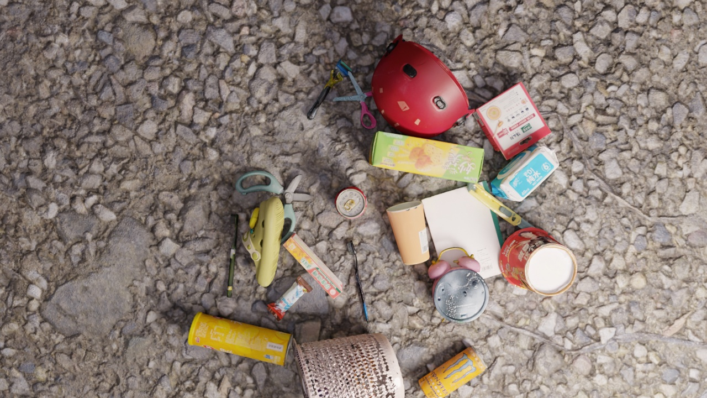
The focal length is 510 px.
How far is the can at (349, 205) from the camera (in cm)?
106.4
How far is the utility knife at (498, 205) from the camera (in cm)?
110.2
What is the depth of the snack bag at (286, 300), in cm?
110.9
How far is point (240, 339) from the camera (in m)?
1.055
